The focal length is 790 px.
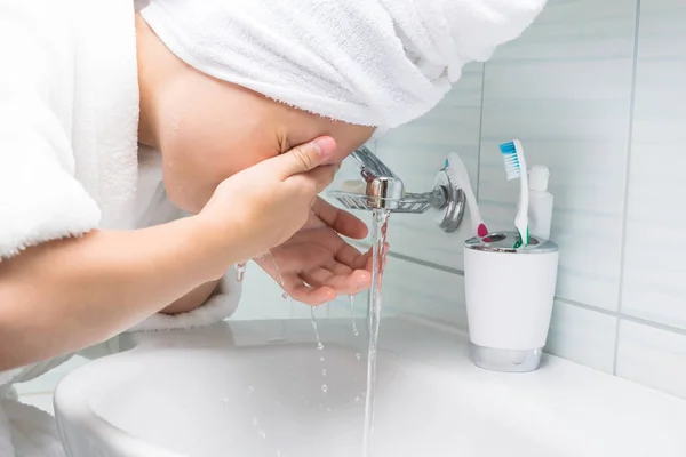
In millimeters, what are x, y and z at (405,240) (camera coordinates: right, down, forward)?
(88, 17, 1119)

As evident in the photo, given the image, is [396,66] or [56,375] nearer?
[396,66]

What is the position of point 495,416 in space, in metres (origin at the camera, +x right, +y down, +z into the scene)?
(0.14, 0.18, 0.74)

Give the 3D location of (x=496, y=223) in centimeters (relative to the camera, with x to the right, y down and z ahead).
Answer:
(18, -1, 94)

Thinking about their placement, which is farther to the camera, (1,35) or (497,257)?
(497,257)

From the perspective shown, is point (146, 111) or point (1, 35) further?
point (146, 111)

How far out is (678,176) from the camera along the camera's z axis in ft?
2.41

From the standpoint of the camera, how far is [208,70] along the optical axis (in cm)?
71

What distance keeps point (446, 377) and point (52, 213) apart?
431 millimetres

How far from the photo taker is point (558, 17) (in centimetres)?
85

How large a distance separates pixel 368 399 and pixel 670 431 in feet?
0.92

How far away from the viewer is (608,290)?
2.64 ft

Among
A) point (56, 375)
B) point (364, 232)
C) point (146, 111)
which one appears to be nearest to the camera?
point (146, 111)

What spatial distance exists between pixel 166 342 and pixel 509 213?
43cm

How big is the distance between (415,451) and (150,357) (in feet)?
0.99

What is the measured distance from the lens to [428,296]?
1.07 meters

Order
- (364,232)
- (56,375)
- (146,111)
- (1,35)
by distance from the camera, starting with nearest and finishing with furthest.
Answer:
(1,35) → (146,111) → (364,232) → (56,375)

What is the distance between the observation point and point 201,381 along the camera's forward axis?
87cm

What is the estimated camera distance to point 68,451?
0.69m

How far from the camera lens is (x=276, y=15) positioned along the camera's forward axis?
69 centimetres

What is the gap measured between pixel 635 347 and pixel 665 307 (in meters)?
0.06

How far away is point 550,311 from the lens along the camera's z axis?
2.68ft

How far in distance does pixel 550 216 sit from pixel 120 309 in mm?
445
